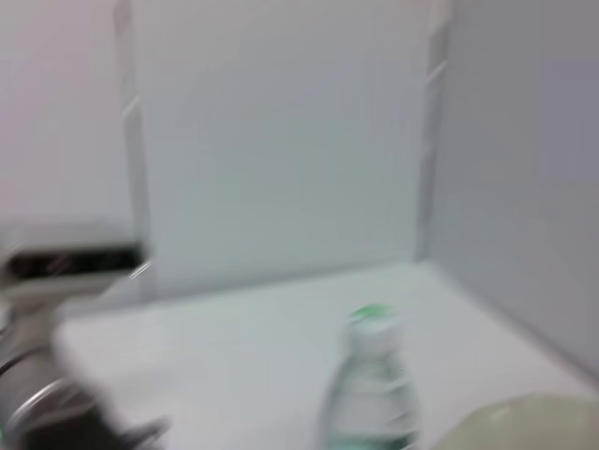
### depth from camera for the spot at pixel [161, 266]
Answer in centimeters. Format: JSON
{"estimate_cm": 77.9}

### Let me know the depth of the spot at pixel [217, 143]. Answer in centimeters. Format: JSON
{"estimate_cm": 74.1}

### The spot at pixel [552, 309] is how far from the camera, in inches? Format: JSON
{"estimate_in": 24.9}

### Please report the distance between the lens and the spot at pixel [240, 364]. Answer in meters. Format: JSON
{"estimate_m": 0.619}

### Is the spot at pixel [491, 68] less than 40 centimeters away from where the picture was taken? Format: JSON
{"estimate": false}

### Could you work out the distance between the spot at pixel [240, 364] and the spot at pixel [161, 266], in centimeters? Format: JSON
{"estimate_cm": 22.5}

